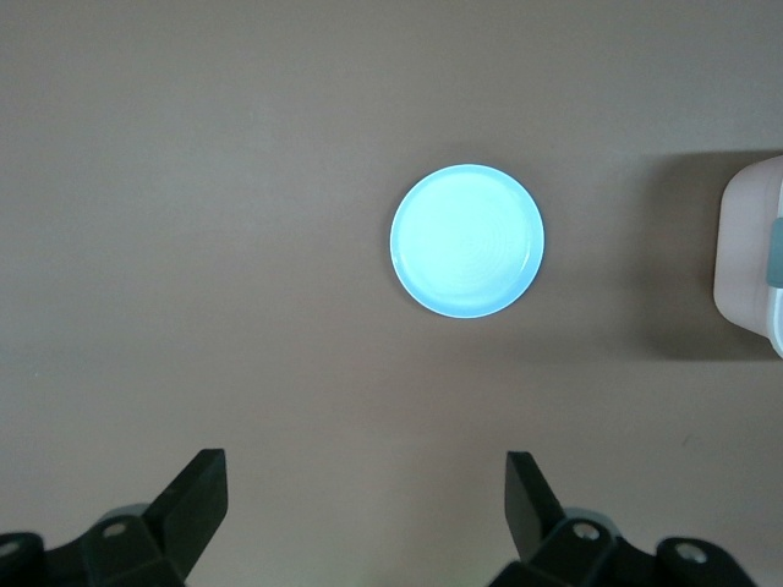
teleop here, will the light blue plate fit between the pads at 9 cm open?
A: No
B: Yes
A
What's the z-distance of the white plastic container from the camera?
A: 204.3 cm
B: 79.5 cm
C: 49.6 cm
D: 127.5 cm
C
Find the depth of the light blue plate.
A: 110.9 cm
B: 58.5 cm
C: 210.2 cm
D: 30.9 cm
B
